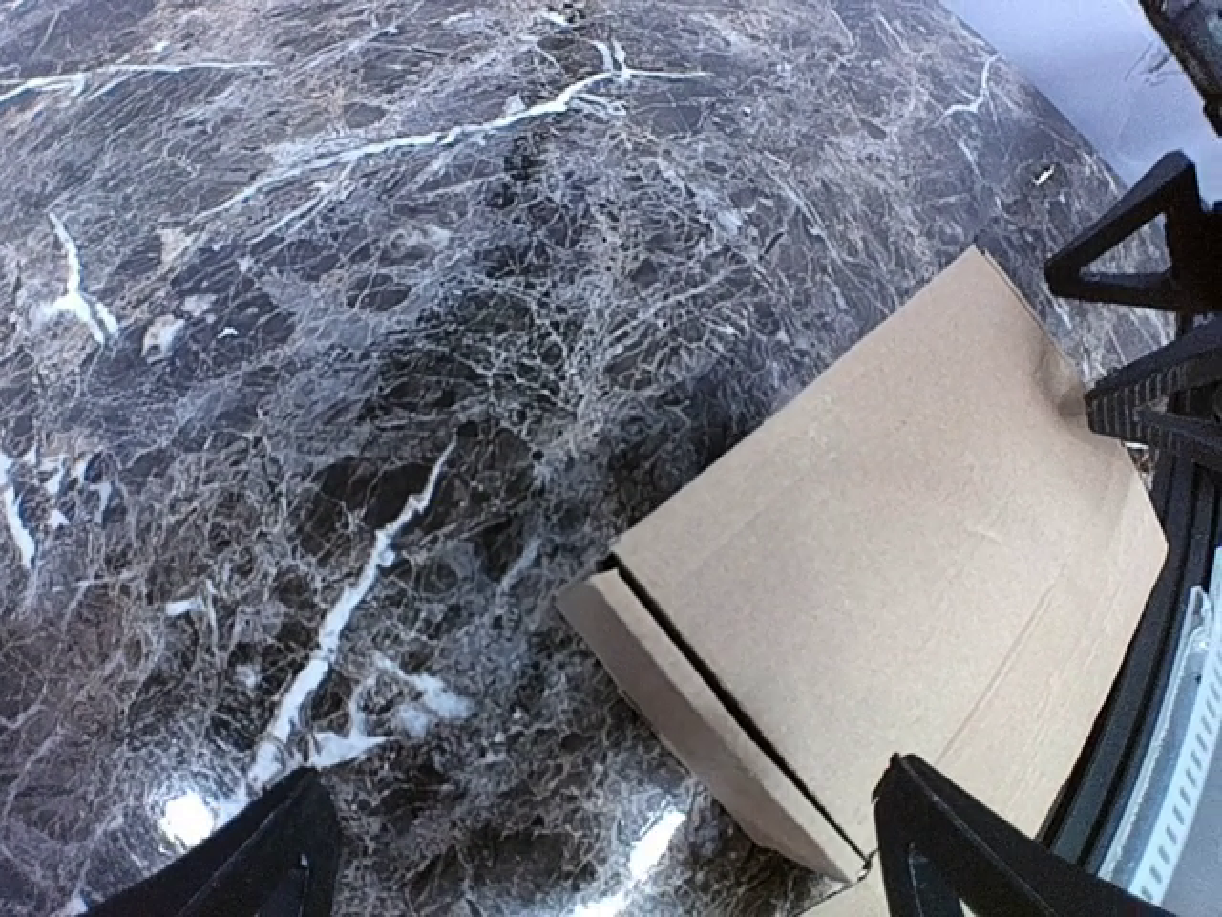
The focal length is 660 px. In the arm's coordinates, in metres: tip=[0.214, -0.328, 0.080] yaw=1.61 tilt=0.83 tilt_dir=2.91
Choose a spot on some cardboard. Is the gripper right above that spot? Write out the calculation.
Cardboard: at (913, 568)
Spot straight below the gripper: (534, 769)
Error right in the picture ≈ 0.081 m
Error up in the picture ≈ 0.044 m
Picture right, in the arm's axes = (cos(yaw), sin(yaw)) = (cos(1.61), sin(1.61)) = (-0.039, 0.999)
Picture up, in the arm's axes = (-sin(yaw), cos(yaw)) = (-0.999, -0.039)
Move = error right * picture right + error up * picture up = 0.081 * (-0.039, 0.999) + 0.044 * (-0.999, -0.039) = (-0.047, 0.079) m
Target = tip + move = (0.214, -0.328) + (-0.047, 0.079) = (0.167, -0.249) m
Distance to move = sqrt((-0.047)^2 + 0.079^2) = 0.092 m
Lined up (within 0.02 m)? 0.092 >= 0.02, so no
